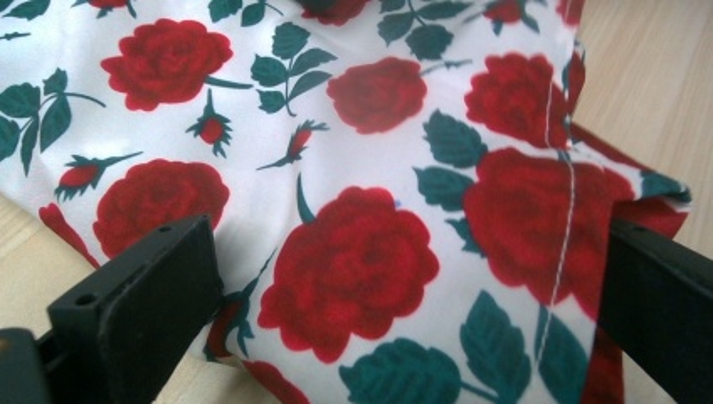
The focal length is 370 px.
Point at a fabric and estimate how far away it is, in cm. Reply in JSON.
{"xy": [362, 211], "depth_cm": 8.6}
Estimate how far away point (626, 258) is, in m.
0.069
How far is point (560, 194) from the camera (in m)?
0.085
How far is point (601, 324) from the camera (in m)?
0.076
